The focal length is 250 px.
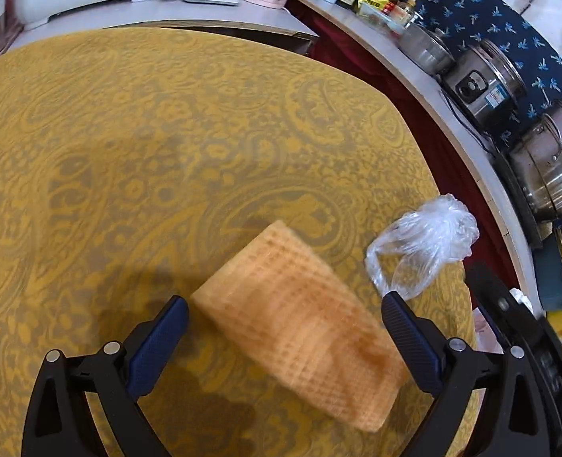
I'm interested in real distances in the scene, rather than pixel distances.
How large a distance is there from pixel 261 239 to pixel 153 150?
0.09 meters

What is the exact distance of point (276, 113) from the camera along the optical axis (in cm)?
19.9

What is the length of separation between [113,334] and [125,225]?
5.9 centimetres

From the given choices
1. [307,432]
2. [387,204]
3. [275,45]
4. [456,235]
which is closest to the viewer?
[307,432]

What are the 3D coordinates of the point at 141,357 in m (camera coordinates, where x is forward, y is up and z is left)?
(0.065, -0.044, 0.048)

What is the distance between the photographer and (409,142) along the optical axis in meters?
0.29

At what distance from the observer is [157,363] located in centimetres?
7.5

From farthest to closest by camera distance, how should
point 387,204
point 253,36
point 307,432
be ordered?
point 253,36 > point 387,204 > point 307,432

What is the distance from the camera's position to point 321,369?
0.11m

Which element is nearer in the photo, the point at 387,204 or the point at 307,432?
the point at 307,432

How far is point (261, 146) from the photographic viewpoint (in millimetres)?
176

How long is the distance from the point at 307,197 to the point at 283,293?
0.08 metres

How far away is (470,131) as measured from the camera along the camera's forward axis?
17.03 inches

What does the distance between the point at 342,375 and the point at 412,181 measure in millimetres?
224

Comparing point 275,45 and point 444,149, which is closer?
point 444,149

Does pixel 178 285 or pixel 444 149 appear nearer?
pixel 178 285

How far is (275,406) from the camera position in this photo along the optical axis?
107 mm

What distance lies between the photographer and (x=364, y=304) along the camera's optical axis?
154 mm

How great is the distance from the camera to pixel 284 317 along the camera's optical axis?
0.370 feet

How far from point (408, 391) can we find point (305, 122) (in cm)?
24.4

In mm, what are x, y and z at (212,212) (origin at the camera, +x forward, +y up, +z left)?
(139, 9, 40)

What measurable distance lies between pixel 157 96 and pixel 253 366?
0.20 m

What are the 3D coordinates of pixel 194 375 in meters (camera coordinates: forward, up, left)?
(0.100, -0.073, 0.043)
